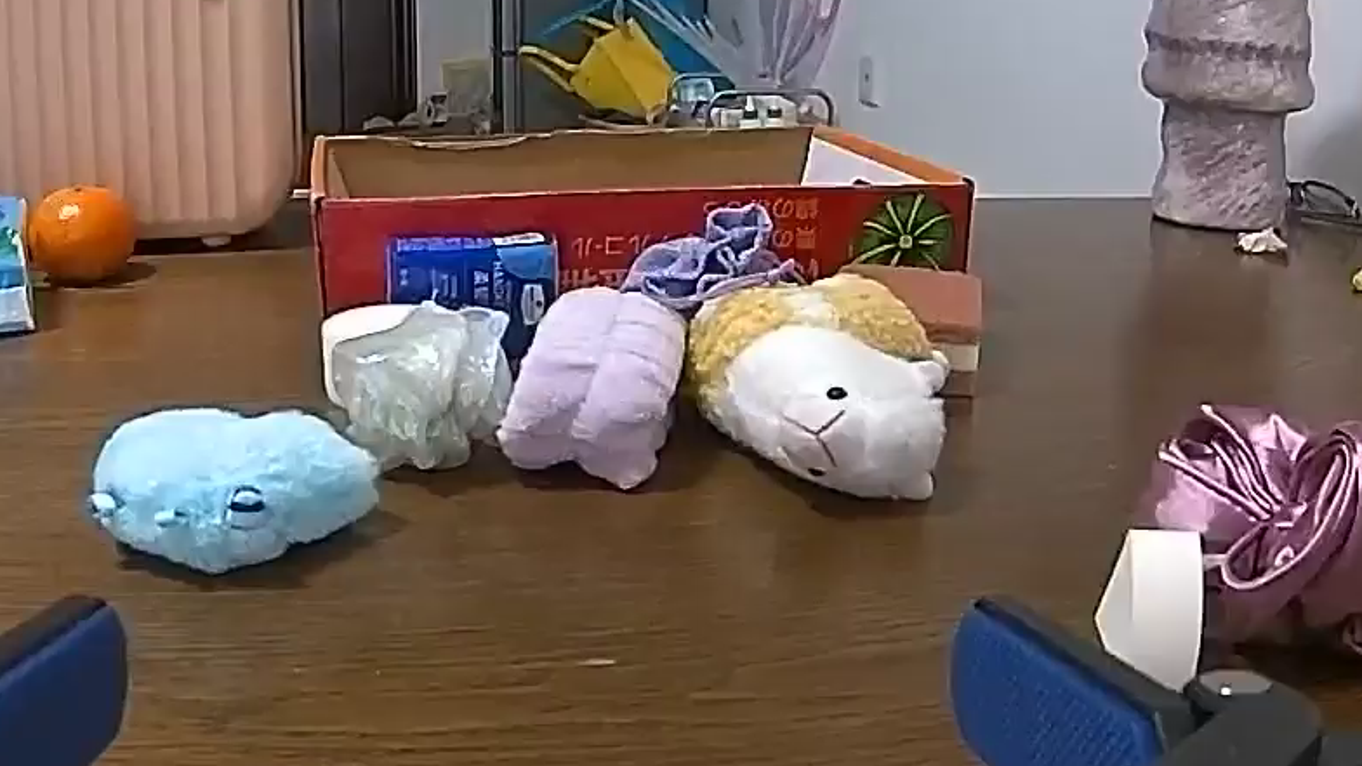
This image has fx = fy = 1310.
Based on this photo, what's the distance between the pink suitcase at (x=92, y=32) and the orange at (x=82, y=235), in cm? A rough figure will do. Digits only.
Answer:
14
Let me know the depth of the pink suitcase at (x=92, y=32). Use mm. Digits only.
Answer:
762
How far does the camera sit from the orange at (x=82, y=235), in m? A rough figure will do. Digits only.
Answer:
0.72
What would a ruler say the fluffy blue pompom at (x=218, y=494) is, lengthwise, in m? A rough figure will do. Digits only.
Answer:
0.09
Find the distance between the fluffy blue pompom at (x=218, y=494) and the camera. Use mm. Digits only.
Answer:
368
